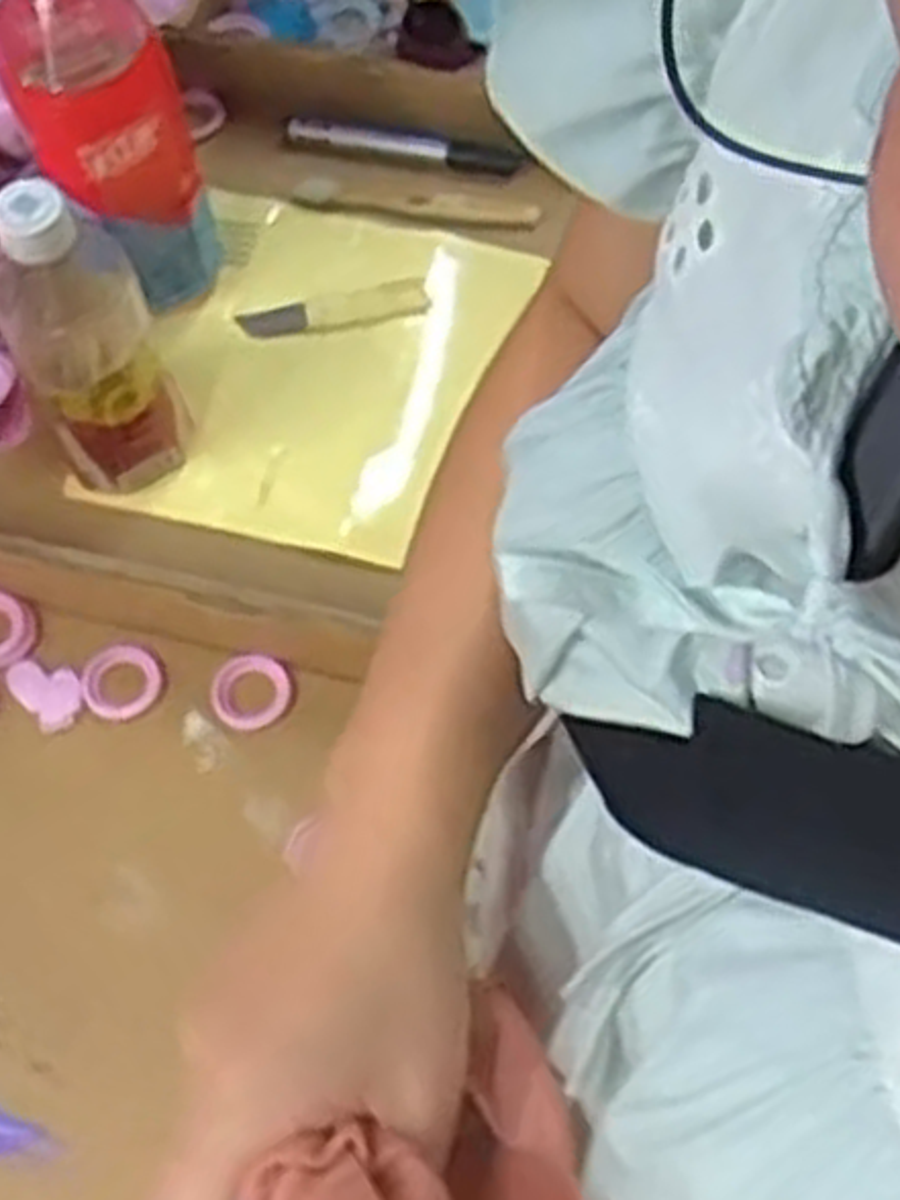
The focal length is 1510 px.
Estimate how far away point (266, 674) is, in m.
0.722
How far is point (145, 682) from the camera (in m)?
0.723
